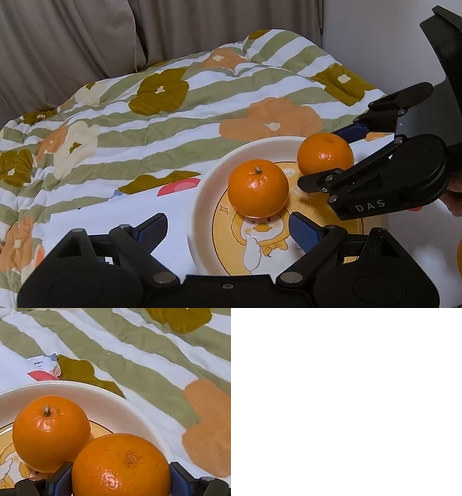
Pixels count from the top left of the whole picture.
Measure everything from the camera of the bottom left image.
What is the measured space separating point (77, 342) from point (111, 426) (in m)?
0.490

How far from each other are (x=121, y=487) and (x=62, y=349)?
577mm

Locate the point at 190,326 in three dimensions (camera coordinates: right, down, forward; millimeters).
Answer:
(208, -211, 659)

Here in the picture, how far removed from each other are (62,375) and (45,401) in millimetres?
394

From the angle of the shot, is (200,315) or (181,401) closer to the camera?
(181,401)

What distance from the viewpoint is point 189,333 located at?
25.56 inches

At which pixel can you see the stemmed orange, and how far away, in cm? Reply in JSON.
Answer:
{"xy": [51, 434], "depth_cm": 16.9}

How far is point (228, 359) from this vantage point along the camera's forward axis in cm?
56.4

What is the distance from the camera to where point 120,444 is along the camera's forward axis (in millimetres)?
124

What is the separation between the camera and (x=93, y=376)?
567mm

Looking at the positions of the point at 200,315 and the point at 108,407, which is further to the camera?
the point at 200,315

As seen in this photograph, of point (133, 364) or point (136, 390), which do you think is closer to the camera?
point (136, 390)

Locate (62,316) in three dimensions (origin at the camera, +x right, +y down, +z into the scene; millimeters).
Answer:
(-163, -264, 732)

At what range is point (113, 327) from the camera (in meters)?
0.692

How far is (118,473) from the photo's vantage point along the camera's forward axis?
0.113 meters

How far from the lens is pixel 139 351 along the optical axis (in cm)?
61.8

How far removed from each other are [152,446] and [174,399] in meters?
0.377

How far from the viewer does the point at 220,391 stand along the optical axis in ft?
1.698
